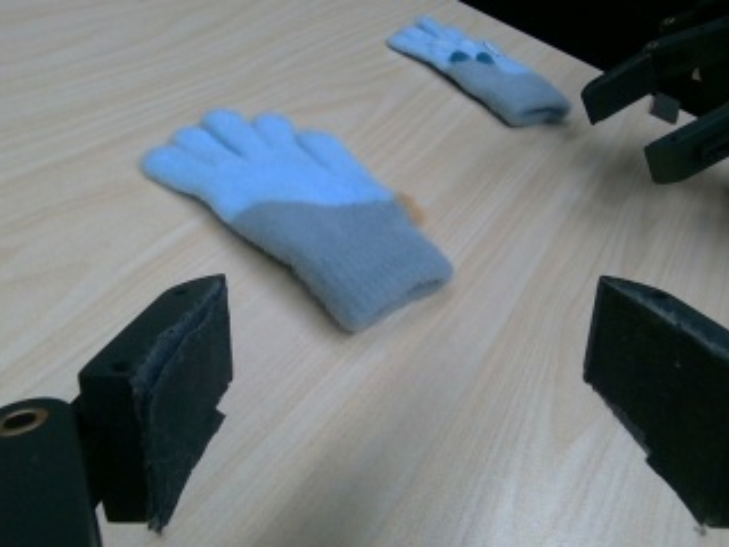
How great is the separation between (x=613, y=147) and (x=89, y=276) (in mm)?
312

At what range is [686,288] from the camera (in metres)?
0.241

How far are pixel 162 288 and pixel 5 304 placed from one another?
4.7 cm

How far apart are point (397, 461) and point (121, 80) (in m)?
0.226

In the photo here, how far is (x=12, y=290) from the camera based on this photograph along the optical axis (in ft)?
0.524

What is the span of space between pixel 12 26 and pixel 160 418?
28.9 cm

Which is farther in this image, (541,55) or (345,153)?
(541,55)

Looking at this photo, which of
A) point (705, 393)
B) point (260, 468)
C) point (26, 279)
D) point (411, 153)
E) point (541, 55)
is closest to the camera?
point (705, 393)

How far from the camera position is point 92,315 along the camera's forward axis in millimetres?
160

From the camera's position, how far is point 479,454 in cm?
15.8

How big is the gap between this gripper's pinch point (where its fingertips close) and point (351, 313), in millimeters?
56

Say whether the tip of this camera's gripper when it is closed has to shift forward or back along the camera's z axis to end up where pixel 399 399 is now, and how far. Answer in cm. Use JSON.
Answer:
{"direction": "forward", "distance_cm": 5.1}

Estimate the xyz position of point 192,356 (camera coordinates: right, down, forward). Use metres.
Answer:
(-0.027, 0.013, 0.079)

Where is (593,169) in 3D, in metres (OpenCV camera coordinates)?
(0.138, -0.063, 0.297)

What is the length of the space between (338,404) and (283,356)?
0.025m

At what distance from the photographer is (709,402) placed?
0.069 metres

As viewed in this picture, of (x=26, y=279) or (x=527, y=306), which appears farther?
(x=527, y=306)

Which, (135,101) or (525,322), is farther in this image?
(135,101)

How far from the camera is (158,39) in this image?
282 millimetres

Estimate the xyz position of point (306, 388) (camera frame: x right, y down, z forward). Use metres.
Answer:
(-0.019, 0.037, 0.160)

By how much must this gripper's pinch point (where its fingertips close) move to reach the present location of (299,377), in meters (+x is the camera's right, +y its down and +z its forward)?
(-0.031, 0.026, 0.049)

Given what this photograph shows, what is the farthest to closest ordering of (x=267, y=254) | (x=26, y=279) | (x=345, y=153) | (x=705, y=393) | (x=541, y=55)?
(x=541, y=55), (x=345, y=153), (x=267, y=254), (x=26, y=279), (x=705, y=393)

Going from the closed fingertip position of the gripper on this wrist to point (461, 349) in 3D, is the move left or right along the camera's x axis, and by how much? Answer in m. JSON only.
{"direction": "right", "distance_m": 0.026}

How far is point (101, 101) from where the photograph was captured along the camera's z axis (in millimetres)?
234

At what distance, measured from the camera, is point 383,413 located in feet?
0.526

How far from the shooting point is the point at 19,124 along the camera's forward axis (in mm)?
212

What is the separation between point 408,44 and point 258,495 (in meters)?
0.310
